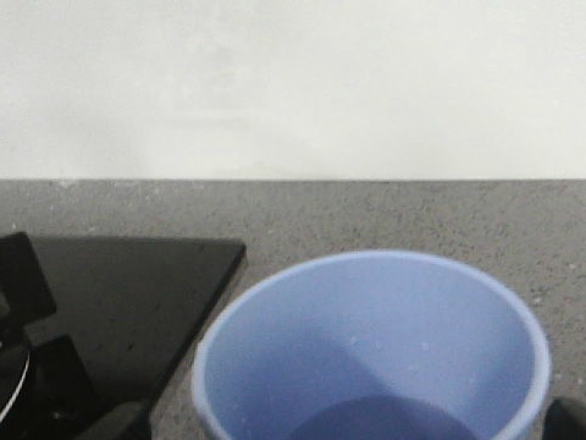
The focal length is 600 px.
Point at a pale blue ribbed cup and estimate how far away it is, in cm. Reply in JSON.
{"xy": [383, 329], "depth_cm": 19.0}
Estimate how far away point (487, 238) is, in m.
0.387
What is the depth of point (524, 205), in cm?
41.8
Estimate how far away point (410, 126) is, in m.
0.438
